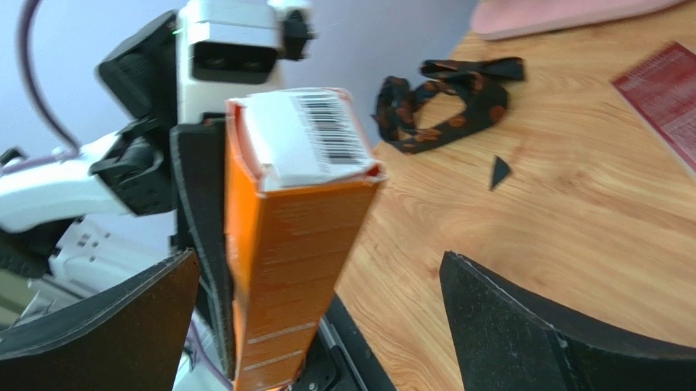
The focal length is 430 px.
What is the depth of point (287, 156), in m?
0.107
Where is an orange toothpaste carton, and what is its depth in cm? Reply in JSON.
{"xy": [305, 172], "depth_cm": 10.5}
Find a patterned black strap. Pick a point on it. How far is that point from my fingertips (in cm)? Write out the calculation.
Where the fingertips would meet: at (316, 261), depth ≈ 14.9 cm
Patterned black strap: at (465, 78), depth ≈ 59.1 cm
Forward = object depth - fingertip depth = 59.1 - 14.9 = 44.2 cm
Right of the fingertips ≈ 20.3 cm
Down from the fingertips ≈ -20.0 cm
Straight-line distance = √(forward² + right² + down²) = √(44.2² + 20.3² + (-20.0)²) = 52.6 cm
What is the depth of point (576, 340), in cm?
7.1
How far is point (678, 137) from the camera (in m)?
0.319
